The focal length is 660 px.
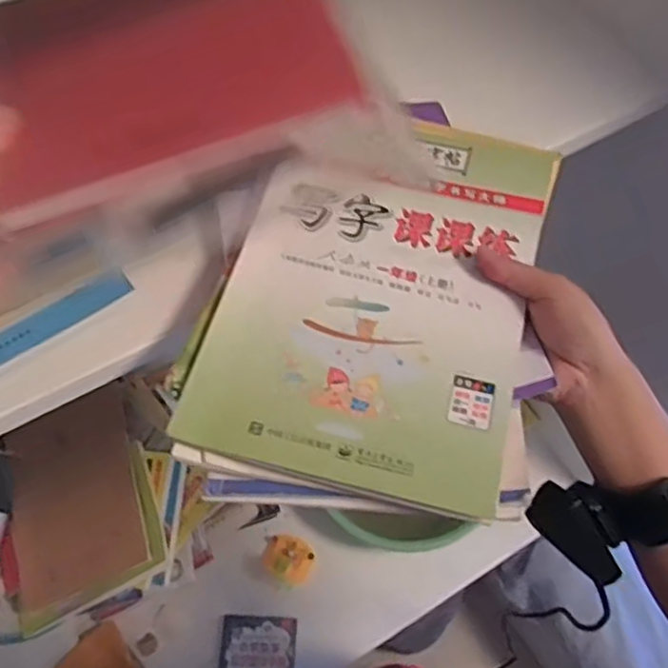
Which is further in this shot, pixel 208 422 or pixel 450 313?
pixel 450 313

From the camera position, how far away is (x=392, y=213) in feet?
1.457

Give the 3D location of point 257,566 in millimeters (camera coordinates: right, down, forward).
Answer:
(-109, 331, 934)

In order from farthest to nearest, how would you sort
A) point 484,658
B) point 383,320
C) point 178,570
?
point 484,658 > point 178,570 > point 383,320

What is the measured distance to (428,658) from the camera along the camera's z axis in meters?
1.574

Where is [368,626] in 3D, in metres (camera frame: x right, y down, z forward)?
(0.048, 0.401, 0.899)

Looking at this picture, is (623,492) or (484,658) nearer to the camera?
(623,492)

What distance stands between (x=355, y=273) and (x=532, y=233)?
12.0 cm

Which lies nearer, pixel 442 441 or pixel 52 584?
pixel 442 441

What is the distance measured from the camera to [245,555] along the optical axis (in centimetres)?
93.6

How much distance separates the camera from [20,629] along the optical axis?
0.828 m

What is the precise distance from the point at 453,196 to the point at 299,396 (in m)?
0.178

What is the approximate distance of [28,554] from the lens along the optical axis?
870mm

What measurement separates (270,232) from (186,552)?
597 mm

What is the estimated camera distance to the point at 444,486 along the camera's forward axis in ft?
1.149

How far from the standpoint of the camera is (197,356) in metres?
0.386

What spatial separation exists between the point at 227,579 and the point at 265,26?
2.470ft

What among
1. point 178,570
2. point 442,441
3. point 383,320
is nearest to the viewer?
point 442,441

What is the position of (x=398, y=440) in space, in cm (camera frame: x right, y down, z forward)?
(3.6, 5.9, 36.4)

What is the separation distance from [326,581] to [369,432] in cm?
63.0

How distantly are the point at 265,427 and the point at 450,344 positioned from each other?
4.82 inches

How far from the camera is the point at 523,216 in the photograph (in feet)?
1.433

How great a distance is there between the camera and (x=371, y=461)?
35.7cm
